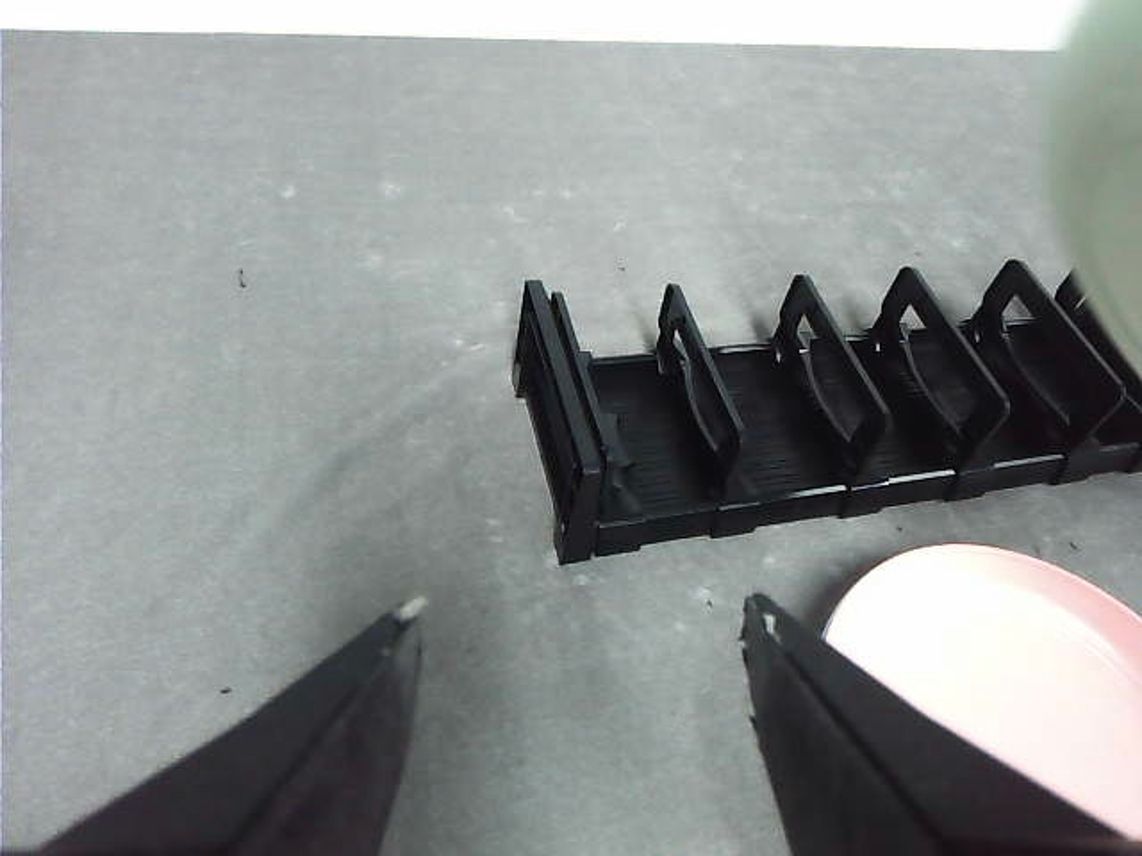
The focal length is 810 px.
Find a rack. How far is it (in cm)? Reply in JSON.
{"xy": [805, 419], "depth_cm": 45.6}
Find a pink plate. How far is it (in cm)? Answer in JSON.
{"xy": [1010, 667], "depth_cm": 39.6}
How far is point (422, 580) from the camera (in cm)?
38.2
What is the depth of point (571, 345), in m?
0.38
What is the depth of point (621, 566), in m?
0.40
